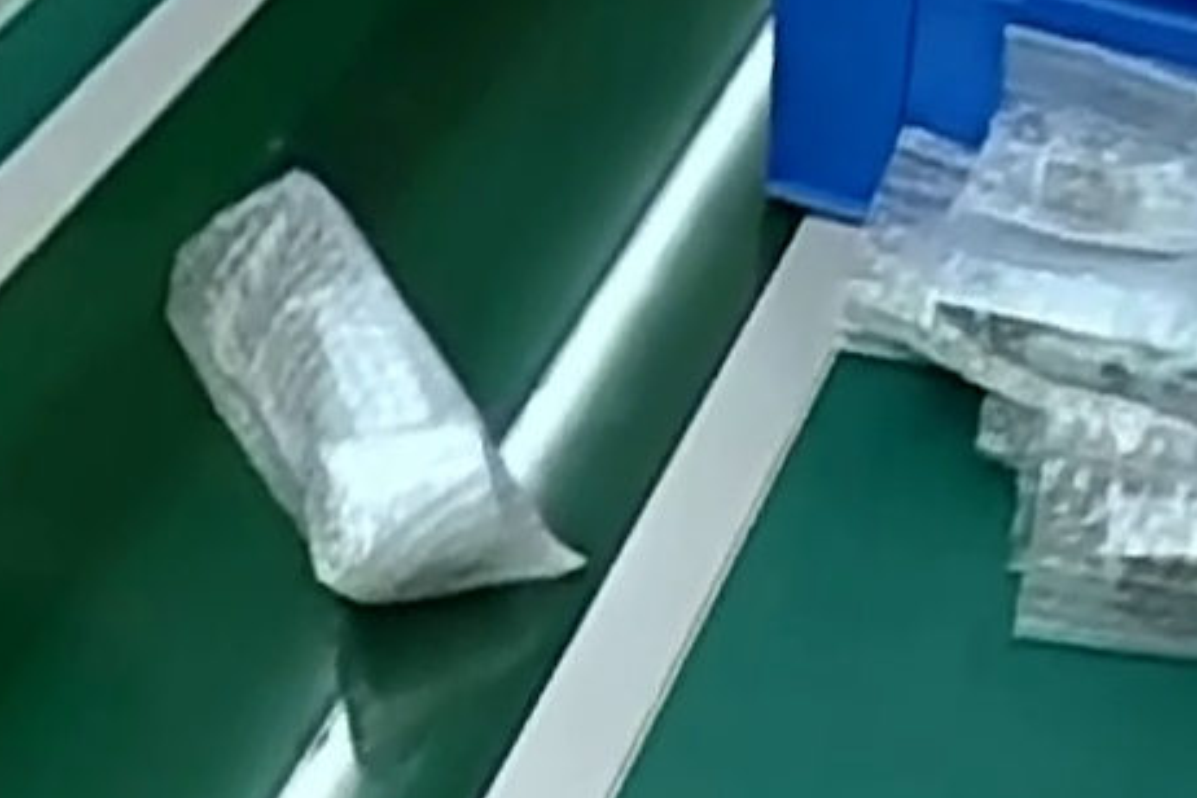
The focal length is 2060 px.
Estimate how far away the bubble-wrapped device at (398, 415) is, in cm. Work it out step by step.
Opposite edges: (216, 214), (473, 592)
Physical size ~ 17.8 cm
Apparent size = sqrt((473 - 216)**2 + (592 - 214)**2) = 457 px
Depth = focal length * physical size / apparent size = 2060 * 17.8 / 457 = 80.2 cm
